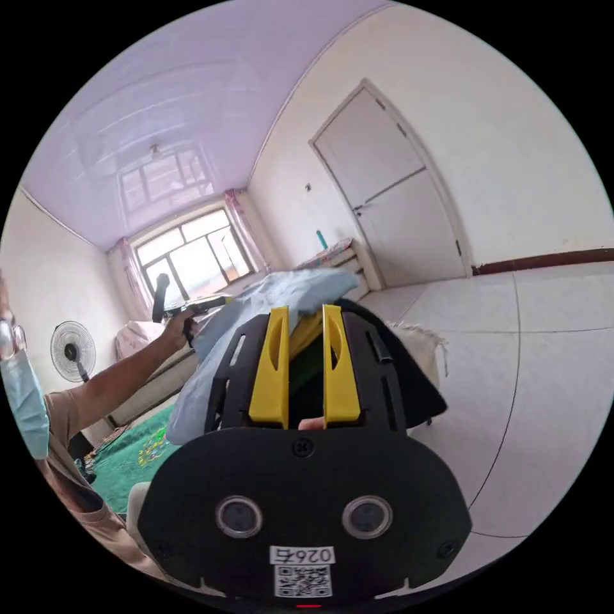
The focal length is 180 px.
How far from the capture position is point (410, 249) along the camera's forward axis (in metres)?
2.42

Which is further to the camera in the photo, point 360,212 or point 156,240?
point 156,240

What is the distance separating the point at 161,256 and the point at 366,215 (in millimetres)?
5512

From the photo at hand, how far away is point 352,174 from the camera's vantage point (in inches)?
91.88

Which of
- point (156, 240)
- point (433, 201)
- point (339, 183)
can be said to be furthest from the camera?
point (156, 240)

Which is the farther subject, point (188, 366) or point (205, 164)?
point (205, 164)

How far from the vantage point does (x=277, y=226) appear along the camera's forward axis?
4736mm

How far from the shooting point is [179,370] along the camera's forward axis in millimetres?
2026

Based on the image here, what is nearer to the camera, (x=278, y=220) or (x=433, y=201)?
(x=433, y=201)

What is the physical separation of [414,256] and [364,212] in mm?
1094

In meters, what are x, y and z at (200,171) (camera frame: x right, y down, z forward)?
(-2.604, -3.366, 3.045)

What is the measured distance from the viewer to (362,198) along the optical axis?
97.94 inches

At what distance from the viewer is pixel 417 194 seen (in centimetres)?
182.7

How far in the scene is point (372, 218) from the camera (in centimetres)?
261.1

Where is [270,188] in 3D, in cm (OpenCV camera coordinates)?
(-101.1, -323.8, 402.0)

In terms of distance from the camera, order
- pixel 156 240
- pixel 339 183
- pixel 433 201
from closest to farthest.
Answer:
1. pixel 433 201
2. pixel 339 183
3. pixel 156 240

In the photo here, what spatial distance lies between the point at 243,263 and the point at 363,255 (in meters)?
3.80

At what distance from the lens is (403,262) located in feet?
8.73

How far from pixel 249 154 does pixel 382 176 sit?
344.6 cm

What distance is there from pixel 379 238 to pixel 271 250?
3561 mm

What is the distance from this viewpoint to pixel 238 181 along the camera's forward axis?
4187 millimetres

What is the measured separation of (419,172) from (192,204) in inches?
220.84

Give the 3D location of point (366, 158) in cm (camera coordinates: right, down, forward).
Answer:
(83.9, -224.8, 199.1)
